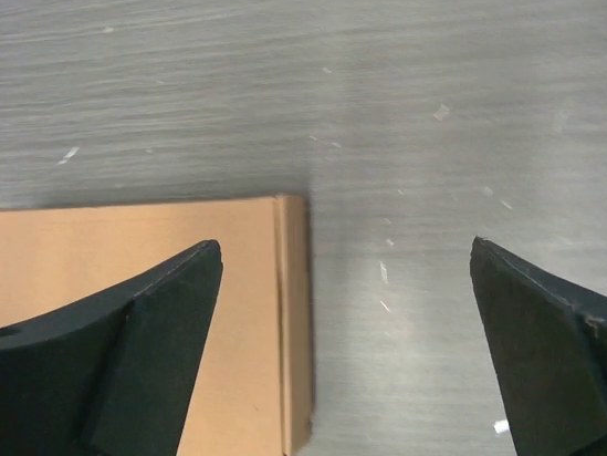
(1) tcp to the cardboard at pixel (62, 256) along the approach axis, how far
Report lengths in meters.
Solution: 0.093 meters.
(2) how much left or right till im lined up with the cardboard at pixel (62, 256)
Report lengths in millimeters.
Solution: 216 millimeters left.
